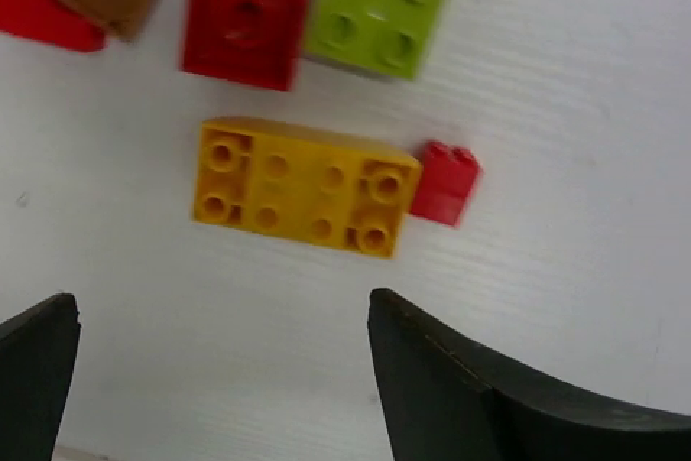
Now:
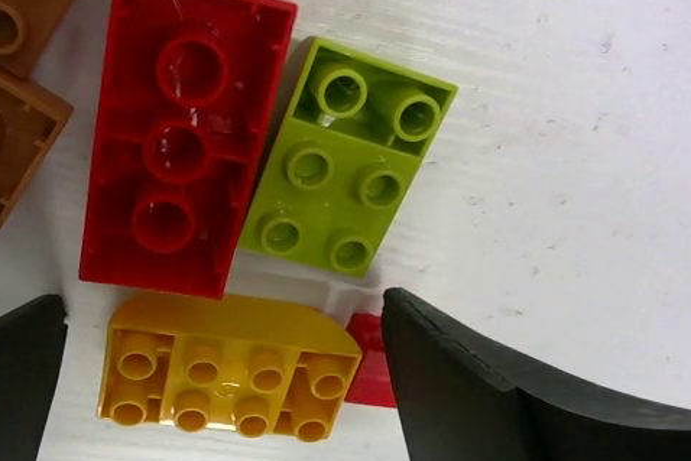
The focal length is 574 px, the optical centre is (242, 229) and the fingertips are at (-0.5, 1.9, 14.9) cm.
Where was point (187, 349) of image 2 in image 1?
[264, 148]
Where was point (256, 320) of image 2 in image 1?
[328, 137]
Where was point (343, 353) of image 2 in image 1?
[404, 162]
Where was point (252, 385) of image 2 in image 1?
[319, 185]
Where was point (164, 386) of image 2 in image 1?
[243, 184]
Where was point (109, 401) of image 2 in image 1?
[199, 194]
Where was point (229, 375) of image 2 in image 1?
[299, 177]
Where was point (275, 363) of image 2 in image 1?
[340, 164]
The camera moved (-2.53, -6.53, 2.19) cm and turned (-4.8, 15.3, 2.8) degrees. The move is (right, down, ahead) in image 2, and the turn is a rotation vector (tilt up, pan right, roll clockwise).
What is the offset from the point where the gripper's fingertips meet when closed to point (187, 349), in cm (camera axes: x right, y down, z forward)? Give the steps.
Match in image 1: (264, 148)
Lens distortion: small
Without the rotation = (264, 148) rotated by (4.8, -15.3, -2.8) degrees = (102, 98)
Parallax in y = 98 - 349 = -251 px
Pixels from centre = 98 - 229 = -131 px
Depth = (focal length * move down - pixels from centre * move ahead) / parallax = (574 * (-6.53) - (-131) * 2.19) / (-251) = (-3748.22 - (-286.89)) / (-251) = -3461.33 / (-251) = 13.8 cm
Right of the camera = (x - centre x) * depth / focal length = (187 - 242) * 13.8 / 574 = -1.3 cm
Down from the camera = (y - centre y) * depth / focal length = (349 - 229) * 13.8 / 574 = 2.9 cm
Offset = (right, down, depth) - fingertips = (-1.3, 2.9, 13.8) - (-0.5, 1.9, 14.9) = (-0.8, 1.0, -1.1) cm
Is that point where the fingertips would close? yes
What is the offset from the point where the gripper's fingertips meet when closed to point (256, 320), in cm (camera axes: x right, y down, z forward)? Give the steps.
Match in image 1: (328, 137)
Lens distortion: small
Without the rotation = (328, 137) rotated by (4.8, -15.3, -2.8) degrees = (168, 87)
Parallax in y = 87 - 320 = -233 px
Pixels from centre = 87 - 229 = -142 px
Depth = (focal length * move down - pixels from centre * move ahead) / parallax = (574 * (-6.53) - (-142) * 2.19) / (-233) = (-3748.22 - (-310.98)) / (-233) = -3437.24 / (-233) = 14.8 cm
Right of the camera = (x - centre x) * depth / focal length = (256 - 242) * 14.8 / 574 = 0.4 cm
Down from the camera = (y - centre y) * depth / focal length = (320 - 229) * 14.8 / 574 = 2.3 cm
Offset = (right, down, depth) - fingertips = (0.4, 2.3, 14.8) - (-0.5, 1.9, 14.9) = (0.9, 0.4, -0.1) cm
Is that point where the fingertips would close? yes
